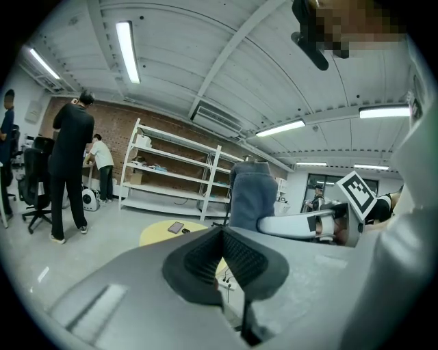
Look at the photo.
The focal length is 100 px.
Prompt: distance camera pixel (201, 143)
Give it in m. Number only.
Response: 2.9

Prompt: How long would a straight line from pixel (254, 106) to pixel (162, 112) be? Give it in m. Number only.
Response: 2.3

Prompt: For this image, determine the depth of pixel (162, 112). Give it in m. Number only.
Response: 2.3

